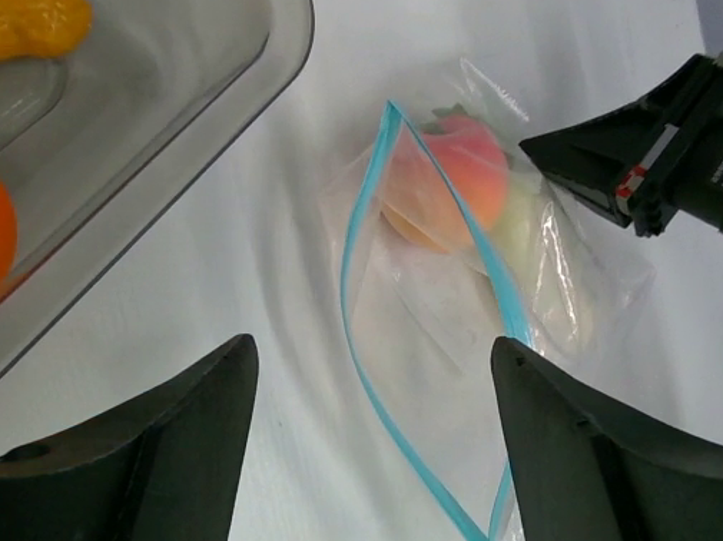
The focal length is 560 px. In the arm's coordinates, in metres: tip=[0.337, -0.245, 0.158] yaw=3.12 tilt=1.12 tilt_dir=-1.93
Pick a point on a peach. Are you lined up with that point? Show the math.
Peach: pixel (420, 208)
Going straight down, the gripper lands at: (205, 354)
Error right in the picture ~ 0.101 m
Error up in the picture ~ 0.082 m
Picture right, in the arm's axes = (cos(yaw), sin(yaw)) = (cos(3.12), sin(3.12)) = (-1.000, 0.022)
Picture up, in the arm's axes = (-sin(yaw), cos(yaw)) = (-0.022, -1.000)
Move = error right * picture right + error up * picture up = 0.101 * (-1.000, 0.022) + 0.082 * (-0.022, -1.000) = (-0.103, -0.080) m
Target = tip + move = (0.337, -0.245) + (-0.103, -0.080) = (0.234, -0.325) m
Length of the move = sqrt((-0.103)**2 + (-0.080)**2) = 0.130 m
Lined up (within 0.02 m)? 0.130 >= 0.02, so no
